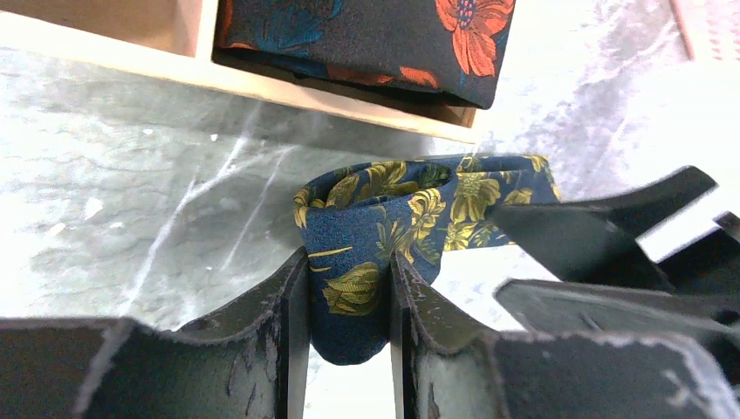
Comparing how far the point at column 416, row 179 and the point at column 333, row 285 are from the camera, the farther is the point at column 416, row 179.
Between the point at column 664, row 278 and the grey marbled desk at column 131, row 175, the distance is 26 cm.
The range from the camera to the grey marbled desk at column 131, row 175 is 14 cm.
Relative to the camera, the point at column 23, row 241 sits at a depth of 13 cm.
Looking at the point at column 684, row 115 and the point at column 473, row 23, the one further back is the point at column 684, row 115.
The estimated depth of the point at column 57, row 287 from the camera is 14 cm.
